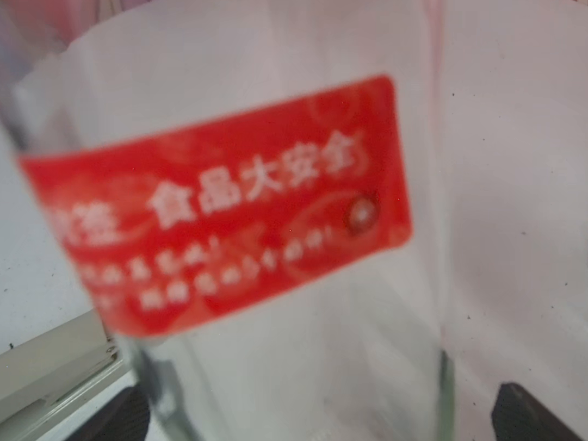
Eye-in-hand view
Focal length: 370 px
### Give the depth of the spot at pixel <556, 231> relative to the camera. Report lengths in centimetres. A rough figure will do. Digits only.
24

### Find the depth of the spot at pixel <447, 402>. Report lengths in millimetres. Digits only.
203

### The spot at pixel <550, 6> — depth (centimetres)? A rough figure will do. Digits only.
37

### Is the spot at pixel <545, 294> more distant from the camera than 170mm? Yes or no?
yes

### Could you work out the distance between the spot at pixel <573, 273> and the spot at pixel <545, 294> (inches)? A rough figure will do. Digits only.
1

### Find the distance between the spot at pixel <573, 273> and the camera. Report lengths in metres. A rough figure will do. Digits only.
0.23

